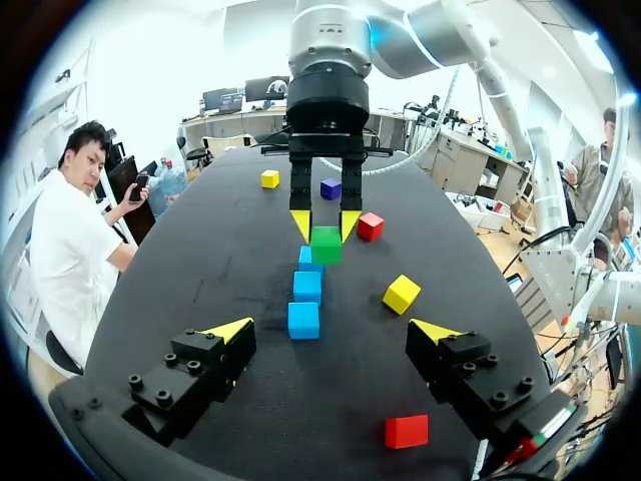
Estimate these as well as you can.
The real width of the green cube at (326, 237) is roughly 2.9cm.
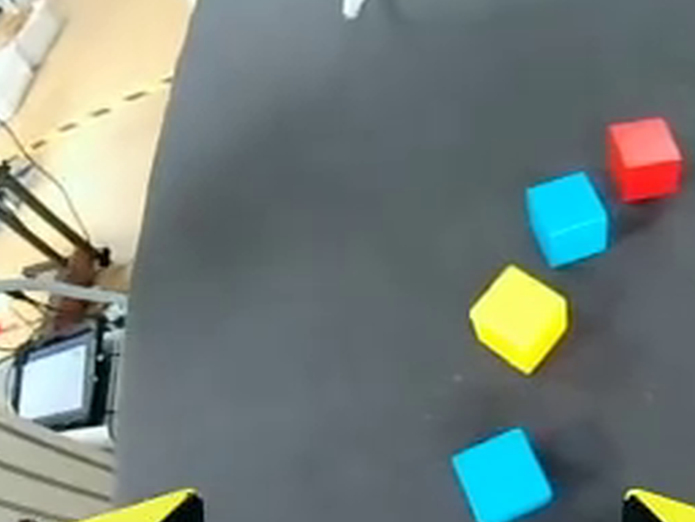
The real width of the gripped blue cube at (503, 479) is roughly 3.1cm.
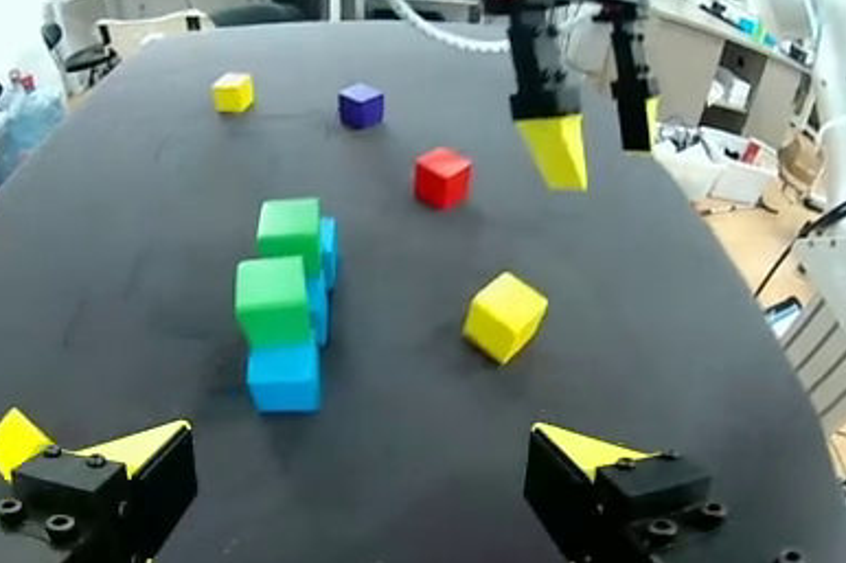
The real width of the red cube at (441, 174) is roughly 4.1cm.
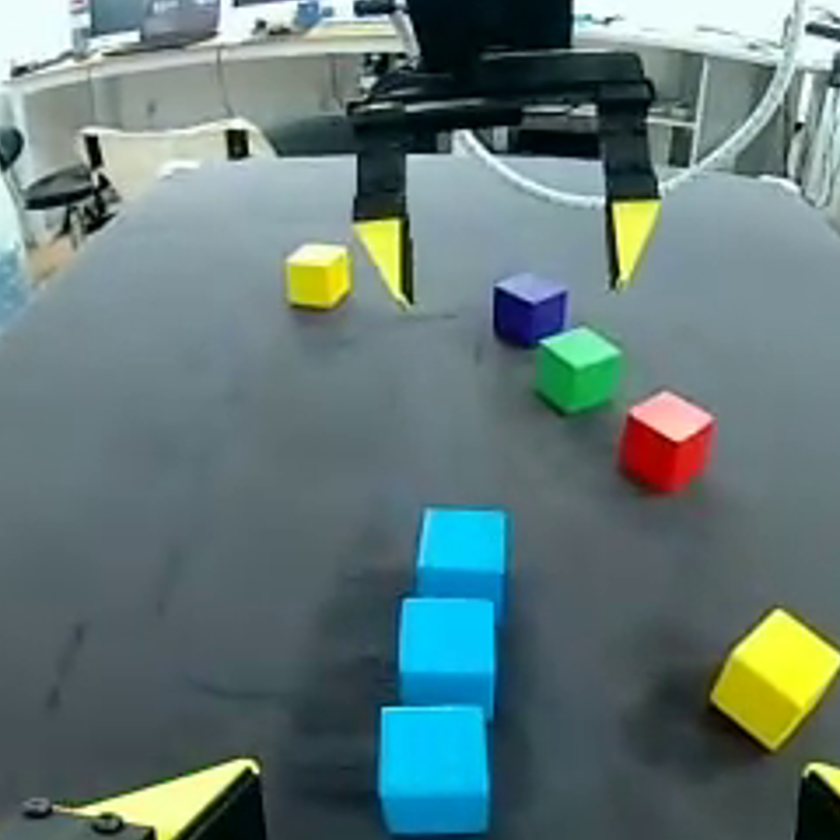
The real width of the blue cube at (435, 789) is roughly 3.1cm.
